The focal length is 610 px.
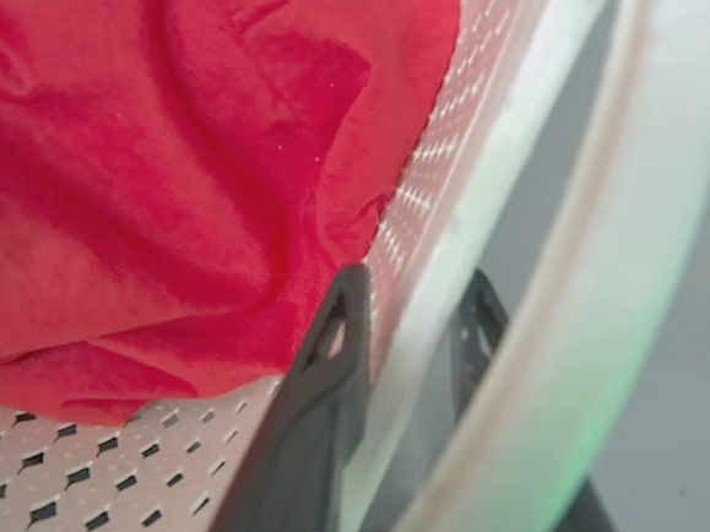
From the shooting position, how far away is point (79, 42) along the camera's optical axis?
0.18 m

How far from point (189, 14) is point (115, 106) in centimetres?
3.5

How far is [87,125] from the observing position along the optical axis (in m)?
0.18

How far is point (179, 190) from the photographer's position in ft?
0.61

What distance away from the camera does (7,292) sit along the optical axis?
7.03 inches

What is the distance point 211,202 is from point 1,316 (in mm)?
66

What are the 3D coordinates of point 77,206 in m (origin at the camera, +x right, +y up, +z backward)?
(-0.082, 0.018, -0.186)

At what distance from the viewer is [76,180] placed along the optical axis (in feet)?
0.61

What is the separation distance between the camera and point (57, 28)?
0.584 ft

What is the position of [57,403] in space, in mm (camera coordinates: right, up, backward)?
(-91, -42, -192)

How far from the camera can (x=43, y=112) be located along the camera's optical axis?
18.0cm

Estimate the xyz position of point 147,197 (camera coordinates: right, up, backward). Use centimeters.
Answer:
(-6.2, 2.1, -18.6)

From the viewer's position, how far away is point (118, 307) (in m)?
0.19

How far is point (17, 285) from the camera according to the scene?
0.18 metres
